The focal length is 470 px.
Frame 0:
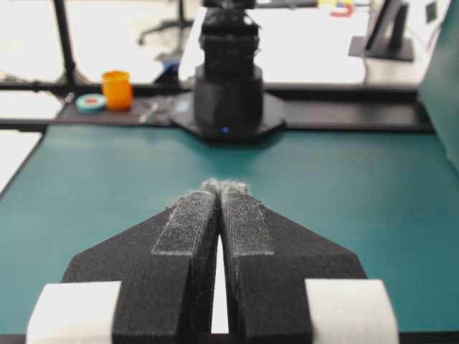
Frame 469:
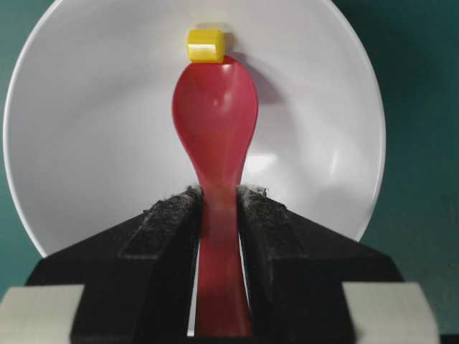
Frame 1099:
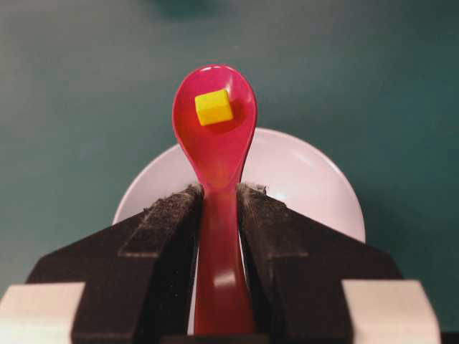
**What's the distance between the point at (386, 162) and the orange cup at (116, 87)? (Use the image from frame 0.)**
~505 mm

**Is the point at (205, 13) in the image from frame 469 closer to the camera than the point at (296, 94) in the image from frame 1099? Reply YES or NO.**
YES

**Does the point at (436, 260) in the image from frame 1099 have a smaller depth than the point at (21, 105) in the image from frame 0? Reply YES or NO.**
YES

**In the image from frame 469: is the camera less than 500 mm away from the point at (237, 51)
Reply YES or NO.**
YES

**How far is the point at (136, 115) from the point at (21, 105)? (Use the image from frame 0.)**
~250 mm

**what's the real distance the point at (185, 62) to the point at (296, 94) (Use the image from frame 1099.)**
~116 mm

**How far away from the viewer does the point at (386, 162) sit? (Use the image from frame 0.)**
~728 mm

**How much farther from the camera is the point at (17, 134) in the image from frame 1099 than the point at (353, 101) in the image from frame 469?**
250 mm

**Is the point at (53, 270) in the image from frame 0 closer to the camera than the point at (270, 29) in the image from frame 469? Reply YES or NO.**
NO

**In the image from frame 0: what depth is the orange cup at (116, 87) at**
~882 mm

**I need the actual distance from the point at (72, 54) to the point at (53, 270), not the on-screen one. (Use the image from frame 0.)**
~637 mm

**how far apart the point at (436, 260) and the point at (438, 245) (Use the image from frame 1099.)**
~11 mm

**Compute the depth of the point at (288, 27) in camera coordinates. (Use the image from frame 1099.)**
~454 mm

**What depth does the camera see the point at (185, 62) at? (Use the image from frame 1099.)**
~451 mm

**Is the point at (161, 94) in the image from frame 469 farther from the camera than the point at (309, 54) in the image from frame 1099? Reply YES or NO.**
NO

